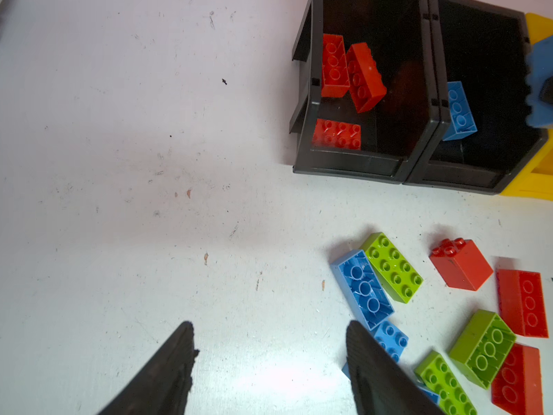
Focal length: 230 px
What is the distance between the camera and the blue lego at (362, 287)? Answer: 24 centimetres.
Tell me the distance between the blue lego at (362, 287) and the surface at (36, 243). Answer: 31 centimetres.
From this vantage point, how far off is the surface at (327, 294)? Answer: 25 centimetres.
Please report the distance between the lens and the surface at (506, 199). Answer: 31 centimetres.
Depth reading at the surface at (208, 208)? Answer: 24 centimetres.
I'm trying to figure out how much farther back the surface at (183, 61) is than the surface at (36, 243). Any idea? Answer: 6 centimetres.
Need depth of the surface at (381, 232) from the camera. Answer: 25 centimetres.
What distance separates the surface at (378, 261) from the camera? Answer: 24 centimetres.
